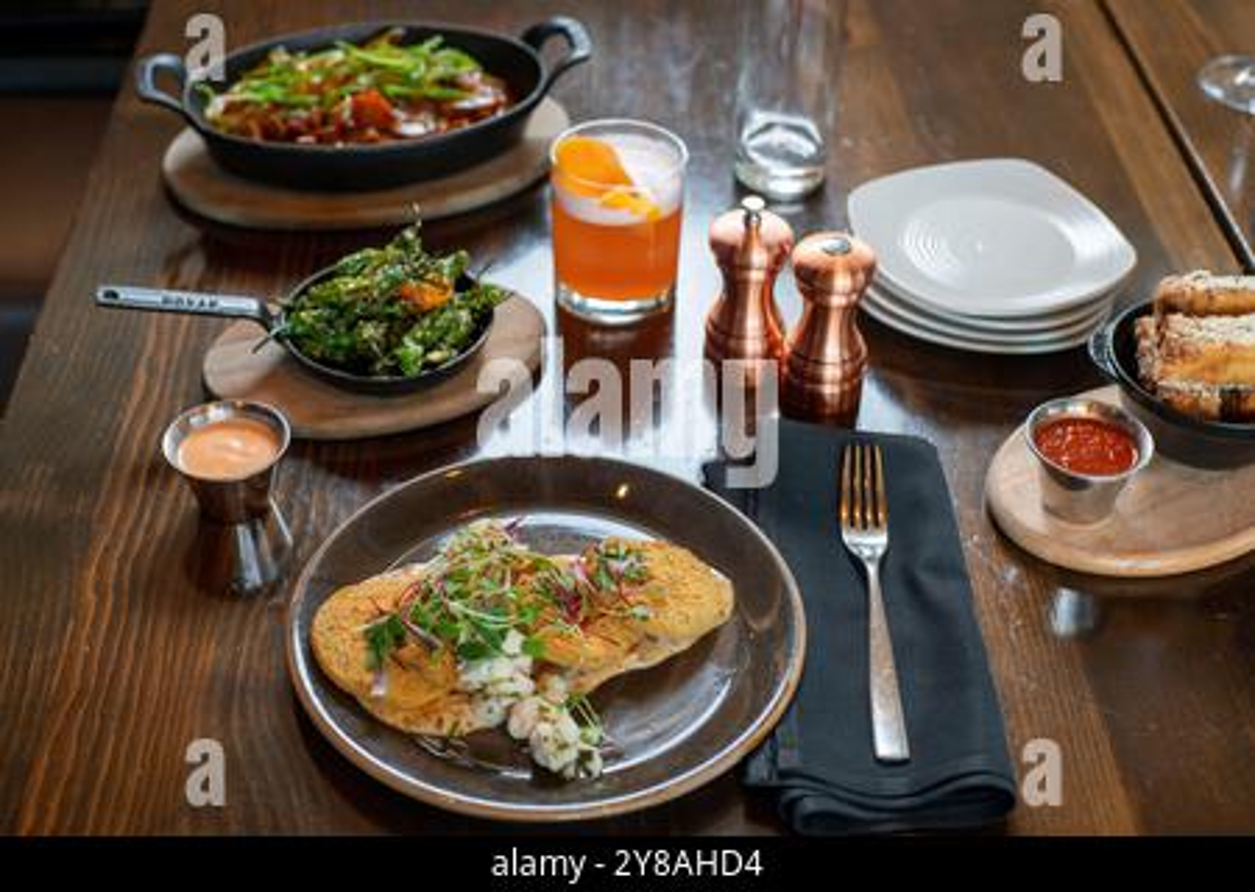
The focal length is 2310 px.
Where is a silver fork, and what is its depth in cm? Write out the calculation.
Position in the image: (871, 553)
Endpoints: (857, 444), (893, 759)
Apparent span = sqrt((893 - 857)^2 + (759 - 444)^2) = 317 px
Actual span: about 16.9 cm
Depth = focal length * actual span / apparent span = 2310 * 16.9 / 317 = 123.2 cm
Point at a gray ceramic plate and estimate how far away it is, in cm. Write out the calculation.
Position in the image: (640, 703)
Endpoints: (288, 620), (801, 653)
Apparent span = sqrt((801 - 288)^2 + (653 - 620)^2) = 514 px
Actual span: about 25.5 cm
Depth = focal length * actual span / apparent span = 2310 * 25.5 / 514 = 114.6 cm
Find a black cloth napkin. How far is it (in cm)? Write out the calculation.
Position in the image: (838, 653)
Endpoints: (835, 430), (910, 829)
Apparent span = sqrt((910 - 835)^2 + (829 - 430)^2) = 406 px
Actual span: about 20.0 cm
Depth = focal length * actual span / apparent span = 2310 * 20.0 / 406 = 113.8 cm
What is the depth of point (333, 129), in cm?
149.8
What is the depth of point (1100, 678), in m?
1.156
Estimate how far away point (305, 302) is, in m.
1.321
